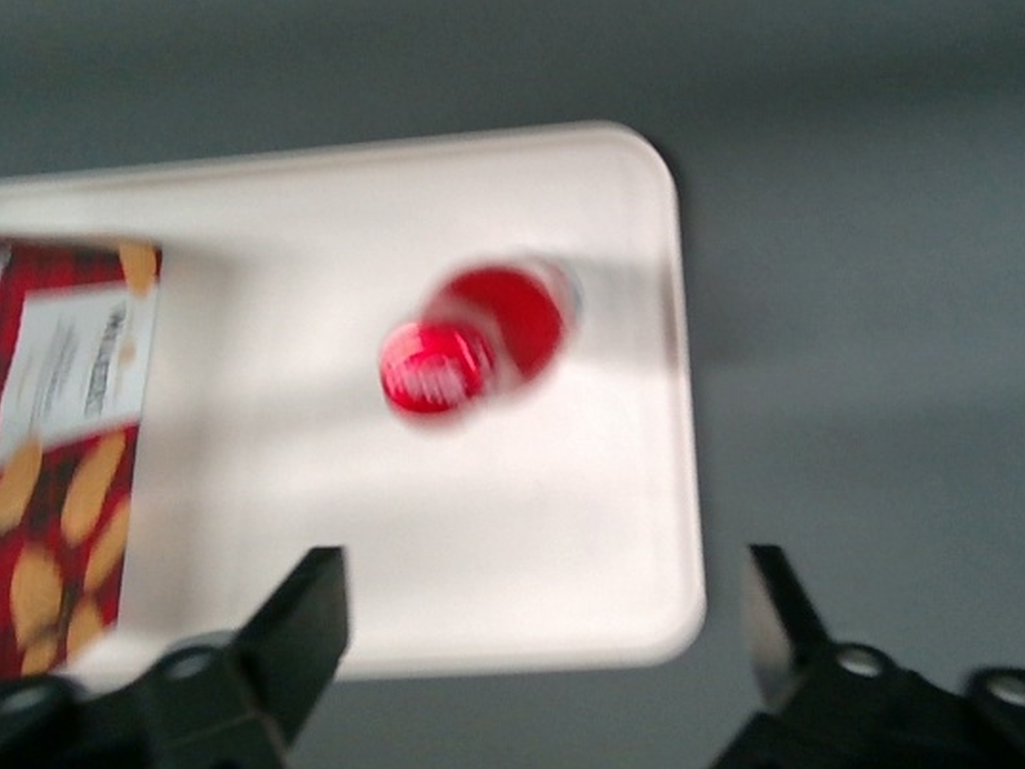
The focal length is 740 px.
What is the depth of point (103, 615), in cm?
37.5
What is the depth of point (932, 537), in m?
0.376
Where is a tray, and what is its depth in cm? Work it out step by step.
Pixel: (522, 539)
Edge pixels: (314, 150), (366, 677)
Apparent size = √((366 - 314)² + (677 - 150)²) = 530 px
True size ≈ 28.0 cm
Distance from the camera = focal length · true size / apparent size = 740 · 28.0 / 530 = 39.1 cm
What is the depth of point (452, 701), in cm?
39.3
